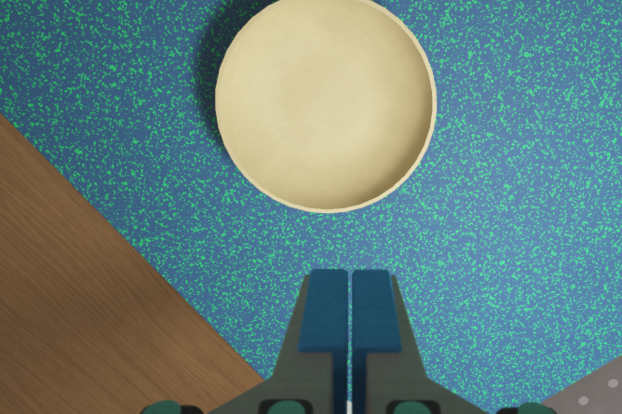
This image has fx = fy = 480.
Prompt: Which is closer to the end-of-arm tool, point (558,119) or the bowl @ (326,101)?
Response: The bowl

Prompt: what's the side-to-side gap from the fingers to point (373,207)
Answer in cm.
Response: Right: 1.9 cm

